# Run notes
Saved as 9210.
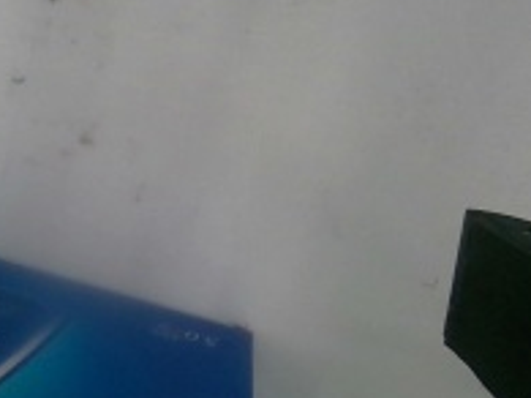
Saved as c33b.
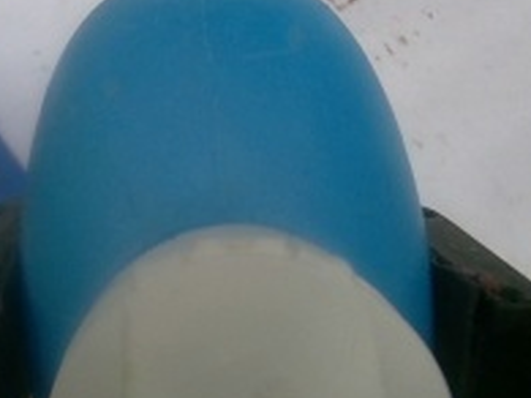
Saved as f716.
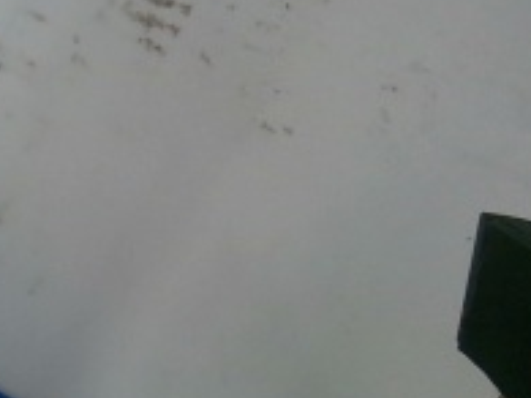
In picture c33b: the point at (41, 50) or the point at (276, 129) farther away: The point at (41, 50).
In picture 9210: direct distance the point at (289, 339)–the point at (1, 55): 22.0 cm.
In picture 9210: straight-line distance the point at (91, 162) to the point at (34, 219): 4.7 cm.
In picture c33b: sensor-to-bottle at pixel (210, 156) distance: 7.0 cm.
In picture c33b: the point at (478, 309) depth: 7.9 cm.
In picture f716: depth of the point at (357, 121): 29.4 cm.
